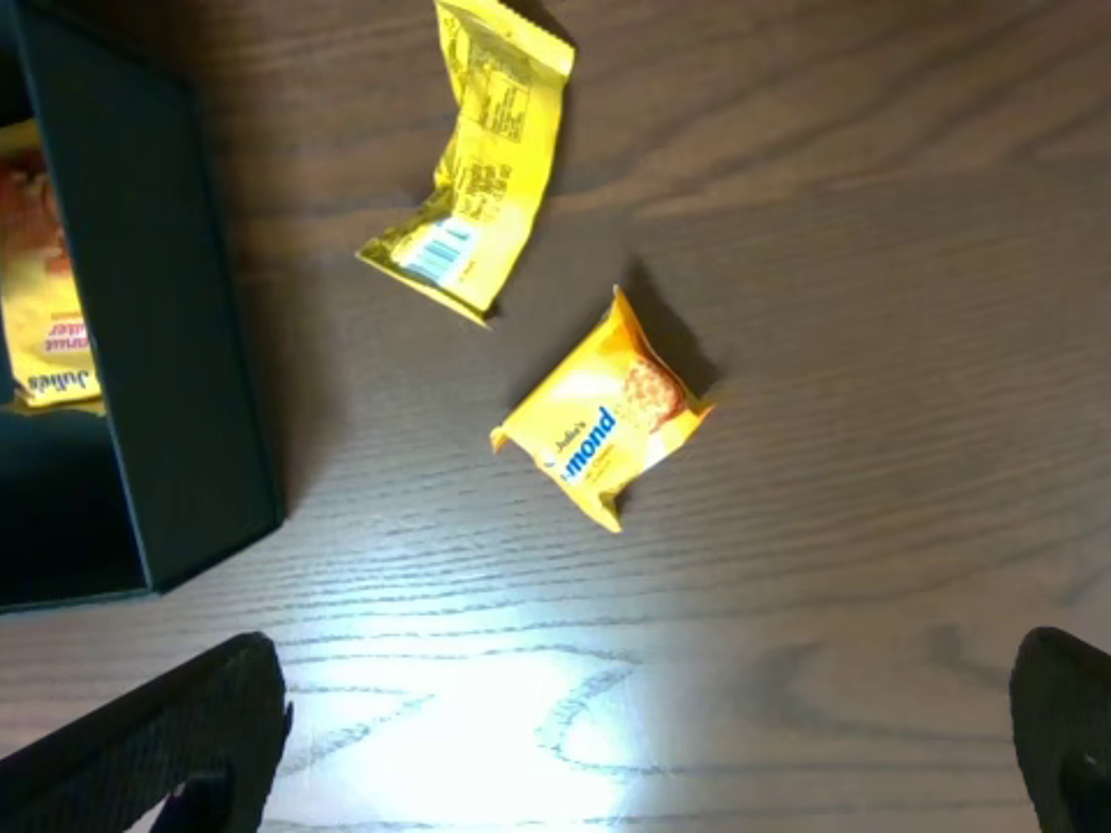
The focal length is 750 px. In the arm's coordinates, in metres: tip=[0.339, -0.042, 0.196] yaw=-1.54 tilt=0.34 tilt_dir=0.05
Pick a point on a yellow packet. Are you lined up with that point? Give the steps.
Yellow packet: at (609, 415)
Going straight down, the gripper lands at: (642, 461)
Error right in the image ≈ -0.011 m
Error up in the image ≈ 0.017 m
Image right, in the arm's axes = (cos(yaw), sin(yaw)) = (cos(-1.54), sin(-1.54)) = (0.031, -1.000)
Image up, in the arm's axes = (-sin(yaw), cos(yaw)) = (1.000, 0.031)
Move = error right × image right + error up × image up = -0.011 × (0.031, -1.000) + 0.017 × (1.000, 0.031) = (0.017, 0.012) m
Target = tip + move = (0.339, -0.042) + (0.017, 0.012) = (0.356, -0.030) m
Distance to move = √(0.017² + 0.012²) = 0.021 m
Lined up (within 0.02 m)? 0.021 ≥ 0.02, so no
